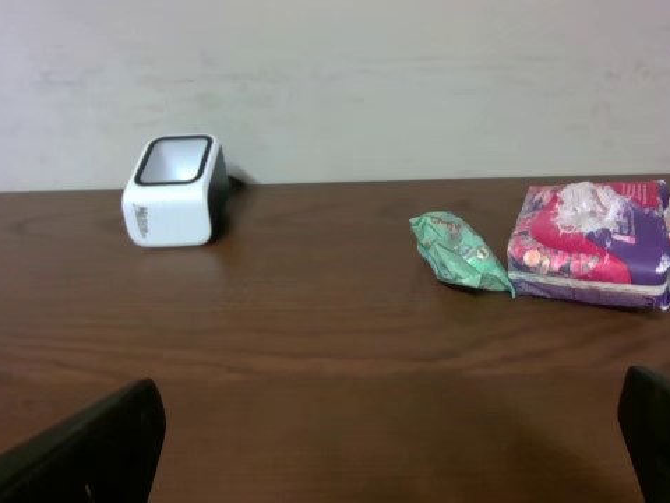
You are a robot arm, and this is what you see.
Along the line the hand is pointing, how far ahead of the fingertips does the purple-red pack seen at (589, 246) lie in cm? No need to be exact. Answer in a sentence.
Ignoring sideways offset, the purple-red pack seen at (589, 246) is ahead of the fingertips along the approach axis by 26 centimeters.
How far is the fingertip position from the white barcode scanner seen at (177, 187) in cm? No need to be exact. Answer in a sentence.
The white barcode scanner seen at (177, 187) sits 42 centimeters from the gripper's fingertips.
Would you say the purple-red pack seen at (589, 246) is left or right of the gripper? Answer in a sentence.
Compared with the jaws, the purple-red pack seen at (589, 246) is off to the right.
By how much, and which way, is the green packet seen at (452, 249) off to the side of the gripper in cm? No need to be exact. Answer in a sentence.
Measured sideways from the fingers, the position of the green packet seen at (452, 249) is 6 centimeters right.
